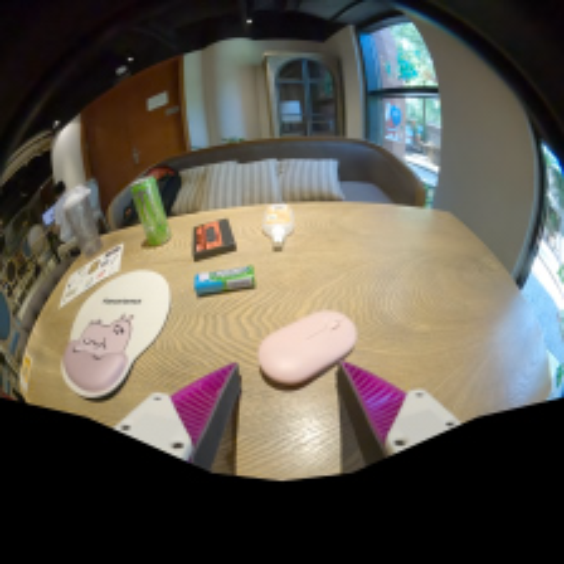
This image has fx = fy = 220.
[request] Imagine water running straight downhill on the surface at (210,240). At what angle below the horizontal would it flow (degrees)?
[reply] 1
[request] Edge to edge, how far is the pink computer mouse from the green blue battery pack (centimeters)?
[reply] 9.1
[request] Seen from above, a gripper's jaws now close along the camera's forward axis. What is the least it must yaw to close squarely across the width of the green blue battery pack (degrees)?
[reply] 8
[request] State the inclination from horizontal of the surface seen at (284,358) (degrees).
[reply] 5
